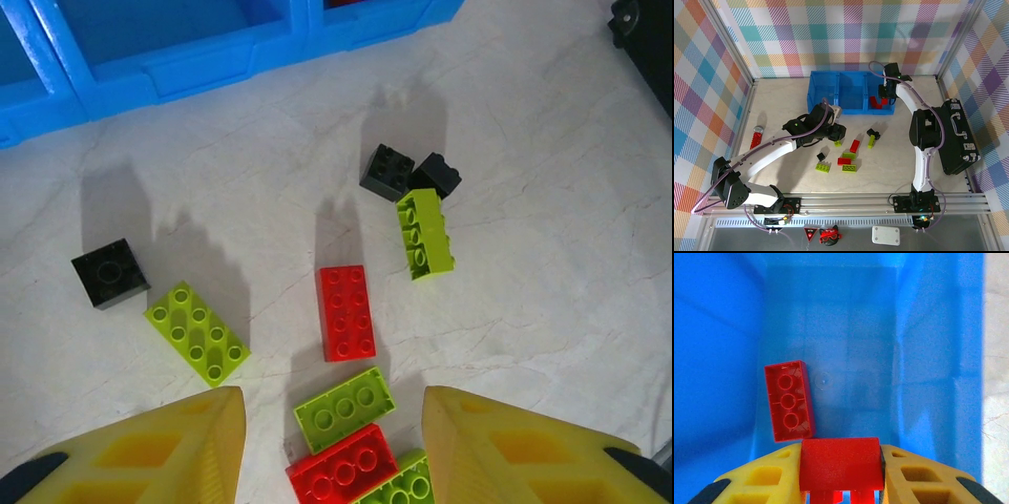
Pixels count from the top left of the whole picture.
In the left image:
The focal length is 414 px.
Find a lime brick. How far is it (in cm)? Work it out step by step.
Position in the image: (342, 407)
Edges: (301, 432), (388, 386)
Size in pixels = √((388 - 301)² + (432 - 386)²) = 98 px
True size ≈ 6.4 cm
Depth = focal length · true size / size in pixels = 414 · 6.4 / 98 = 27.0 cm
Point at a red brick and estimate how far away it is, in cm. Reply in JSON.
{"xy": [344, 465], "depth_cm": 25.4}
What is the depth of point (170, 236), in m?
0.280
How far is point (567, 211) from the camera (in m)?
0.376
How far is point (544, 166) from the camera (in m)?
0.382
